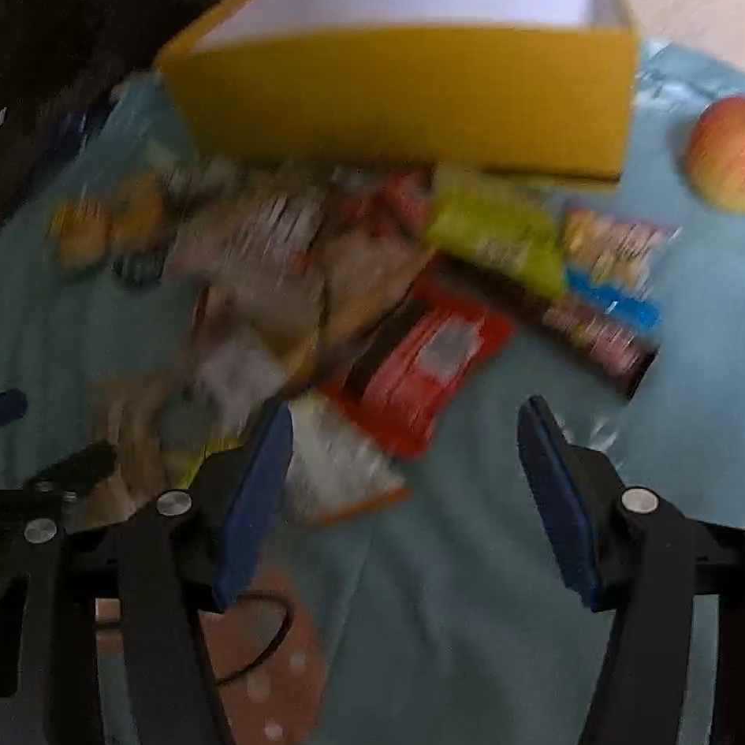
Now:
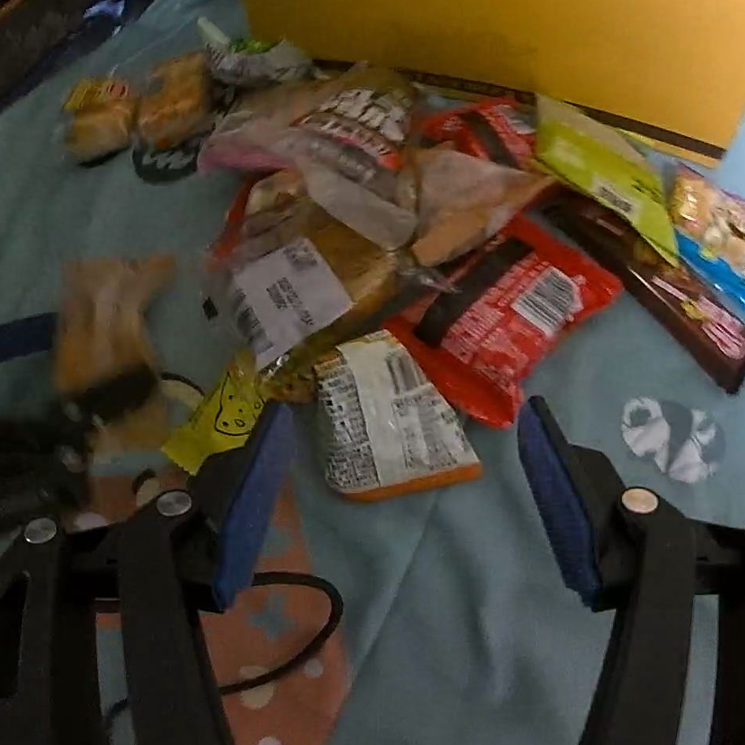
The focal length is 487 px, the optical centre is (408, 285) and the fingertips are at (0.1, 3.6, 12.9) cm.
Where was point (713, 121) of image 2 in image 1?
[600, 153]
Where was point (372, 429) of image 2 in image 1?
[314, 470]
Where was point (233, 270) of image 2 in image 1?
[200, 360]
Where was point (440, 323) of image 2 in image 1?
[362, 378]
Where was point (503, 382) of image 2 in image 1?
[410, 422]
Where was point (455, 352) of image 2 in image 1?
[373, 401]
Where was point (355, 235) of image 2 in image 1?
[281, 323]
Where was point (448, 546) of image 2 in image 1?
[389, 554]
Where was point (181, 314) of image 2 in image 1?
[169, 406]
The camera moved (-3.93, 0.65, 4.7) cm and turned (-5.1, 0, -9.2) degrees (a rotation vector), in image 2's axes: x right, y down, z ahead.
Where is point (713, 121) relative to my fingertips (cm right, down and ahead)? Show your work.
In image 1: (600, 153)
Lens distortion: too large to triangulate
Depth by eye ≈ 22.2 cm
Right of the camera ≈ 17.1 cm
Down from the camera ≈ -9.2 cm
Offset = (right, down, depth) - fingertips = (17.1, -9.2, 22.2) - (0.1, 3.6, 12.9) = (17.0, -12.8, 9.3) cm
Between the fingers? no
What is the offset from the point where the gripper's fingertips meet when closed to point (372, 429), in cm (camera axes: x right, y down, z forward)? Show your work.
In image 1: (314, 470)
Lens distortion: too large to triangulate
Depth by eye ≈ 15.1 cm
Right of the camera = (x - centre x) × depth / focal length = (372 - 408) × 15.1 / 487 = -1.1 cm
Down from the camera = (y - centre y) × depth / focal length = (429 - 285) × 15.1 / 487 = 4.5 cm
Offset = (right, down, depth) - fingertips = (-1.1, 4.5, 15.1) - (0.1, 3.6, 12.9) = (-1.2, 0.9, 2.2) cm
Between the fingers? no
